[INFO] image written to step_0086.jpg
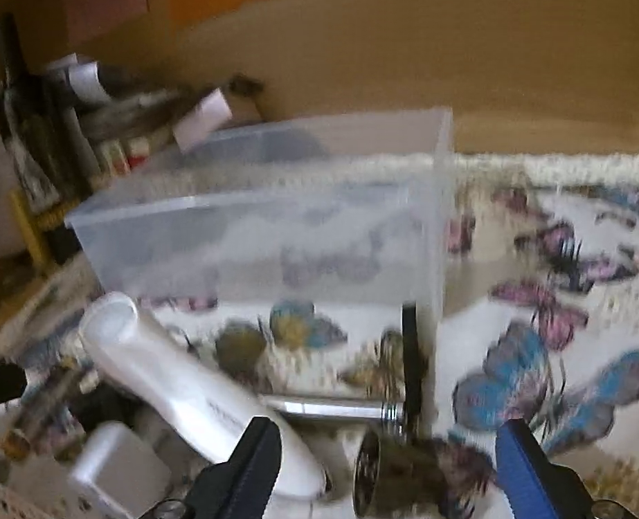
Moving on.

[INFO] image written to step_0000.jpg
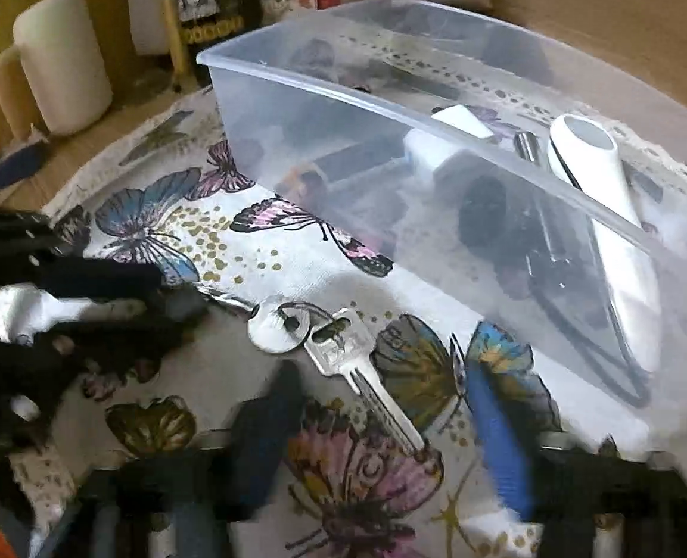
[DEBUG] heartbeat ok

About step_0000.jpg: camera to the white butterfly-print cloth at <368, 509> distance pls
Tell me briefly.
Estimated at 10 centimetres.
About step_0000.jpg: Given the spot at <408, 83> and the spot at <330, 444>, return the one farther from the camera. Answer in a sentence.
The spot at <408, 83> is more distant.
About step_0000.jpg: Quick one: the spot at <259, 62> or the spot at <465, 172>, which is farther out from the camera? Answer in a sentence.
The spot at <259, 62> is the farther one.
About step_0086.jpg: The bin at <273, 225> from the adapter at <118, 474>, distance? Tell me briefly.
Looks like 14 centimetres.
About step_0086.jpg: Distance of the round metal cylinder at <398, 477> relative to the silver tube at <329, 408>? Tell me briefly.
Straight line: 5 centimetres.
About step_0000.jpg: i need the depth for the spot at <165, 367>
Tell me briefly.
About 13 centimetres.
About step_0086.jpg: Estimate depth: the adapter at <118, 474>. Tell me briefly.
Maybe 14 centimetres.
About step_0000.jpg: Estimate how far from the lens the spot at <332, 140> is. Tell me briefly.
Roughly 12 centimetres.
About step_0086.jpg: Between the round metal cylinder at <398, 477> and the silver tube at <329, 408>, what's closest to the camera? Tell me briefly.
The round metal cylinder, by the look of it.
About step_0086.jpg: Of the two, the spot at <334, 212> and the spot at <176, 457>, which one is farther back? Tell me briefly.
The spot at <334, 212>, I'd say.
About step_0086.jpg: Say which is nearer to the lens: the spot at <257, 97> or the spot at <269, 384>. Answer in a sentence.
The spot at <269, 384> is closer to the camera.
